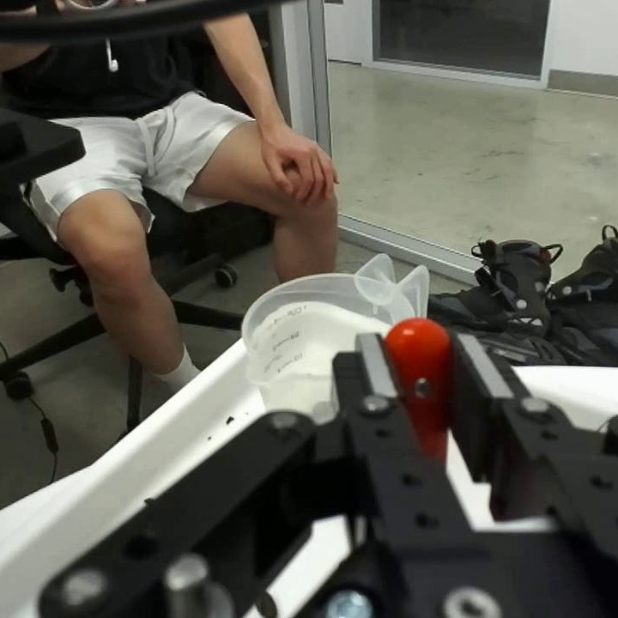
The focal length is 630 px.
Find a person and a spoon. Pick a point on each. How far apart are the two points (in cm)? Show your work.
Person: pixel (196, 142), depth ≈ 111.5 cm
Spoon: pixel (421, 368), depth ≈ 16.0 cm
Offset across the image ≈ 37.4 cm
Depth offset = 111.5 - 16.0 = 95.5 cm
Straight-line distance = sqrt(offset across the image^2 + depth offset^2) = sqrt(37.4^2 + 95.5^2) = 102.6 cm
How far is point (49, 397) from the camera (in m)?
1.427
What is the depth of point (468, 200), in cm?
213.6
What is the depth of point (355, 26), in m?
3.349
